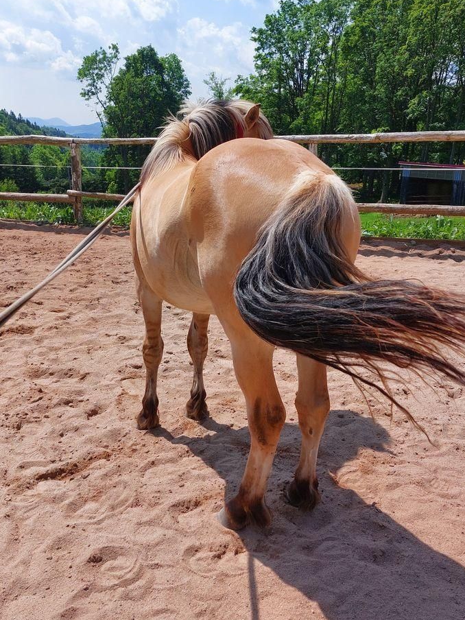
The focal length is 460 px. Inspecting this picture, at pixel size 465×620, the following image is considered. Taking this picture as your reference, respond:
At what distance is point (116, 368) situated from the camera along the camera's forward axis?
3669 millimetres

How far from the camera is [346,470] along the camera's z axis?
2.55 metres

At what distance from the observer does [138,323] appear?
4.54 metres

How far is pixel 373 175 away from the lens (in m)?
29.6

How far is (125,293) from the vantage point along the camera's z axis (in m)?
5.33

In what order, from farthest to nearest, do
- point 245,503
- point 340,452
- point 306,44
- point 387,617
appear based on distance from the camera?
point 306,44
point 340,452
point 245,503
point 387,617

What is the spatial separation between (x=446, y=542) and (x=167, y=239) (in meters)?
1.86

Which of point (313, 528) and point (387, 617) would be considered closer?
point (387, 617)

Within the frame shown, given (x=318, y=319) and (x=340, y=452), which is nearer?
(x=318, y=319)

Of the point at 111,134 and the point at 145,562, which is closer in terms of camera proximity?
the point at 145,562

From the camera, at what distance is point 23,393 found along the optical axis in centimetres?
325

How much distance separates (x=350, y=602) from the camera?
1754mm

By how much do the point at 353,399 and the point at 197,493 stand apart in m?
1.42

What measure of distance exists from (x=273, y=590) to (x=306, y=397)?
778mm

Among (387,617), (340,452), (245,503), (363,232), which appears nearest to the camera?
(387,617)

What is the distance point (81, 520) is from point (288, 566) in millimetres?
986

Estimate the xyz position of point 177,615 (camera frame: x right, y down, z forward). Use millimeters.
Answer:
(-203, 1130, 1706)

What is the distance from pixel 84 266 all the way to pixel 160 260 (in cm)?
439

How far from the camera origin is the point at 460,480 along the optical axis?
2.42 meters

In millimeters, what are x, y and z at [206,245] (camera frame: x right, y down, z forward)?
(-112, -269, 1912)

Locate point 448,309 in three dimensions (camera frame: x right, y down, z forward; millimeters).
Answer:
(616, -2, 1325)

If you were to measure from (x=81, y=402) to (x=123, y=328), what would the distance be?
52.0 inches

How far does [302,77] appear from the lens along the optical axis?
3269cm
